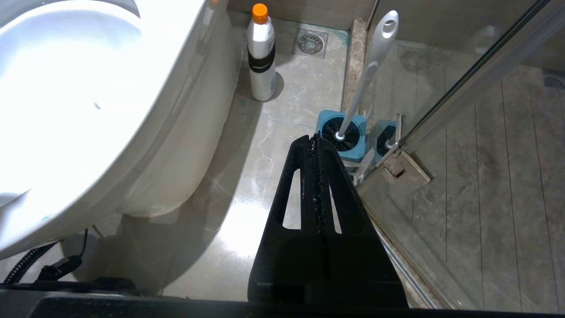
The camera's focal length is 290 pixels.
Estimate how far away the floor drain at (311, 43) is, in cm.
90.7
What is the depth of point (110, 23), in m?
0.457
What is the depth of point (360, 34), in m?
0.885
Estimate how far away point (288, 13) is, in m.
0.926
